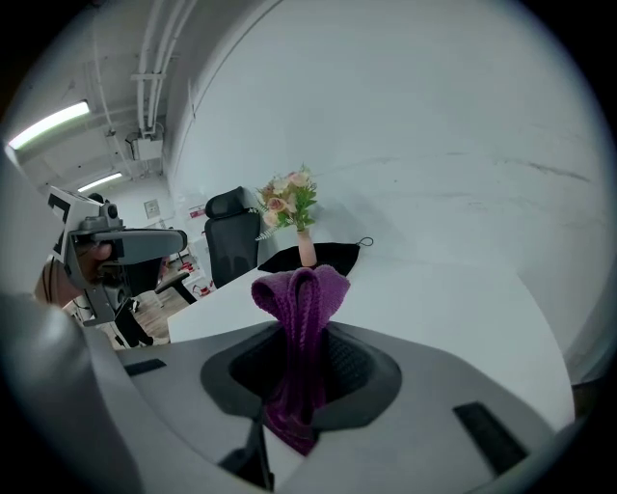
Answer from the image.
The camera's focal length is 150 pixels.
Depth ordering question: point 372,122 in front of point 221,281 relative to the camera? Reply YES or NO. YES
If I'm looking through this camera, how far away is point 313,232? 62 centimetres
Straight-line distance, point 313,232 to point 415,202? 40 centimetres
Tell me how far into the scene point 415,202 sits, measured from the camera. 35 centimetres
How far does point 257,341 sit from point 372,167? 49 centimetres
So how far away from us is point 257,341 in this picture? 7 centimetres
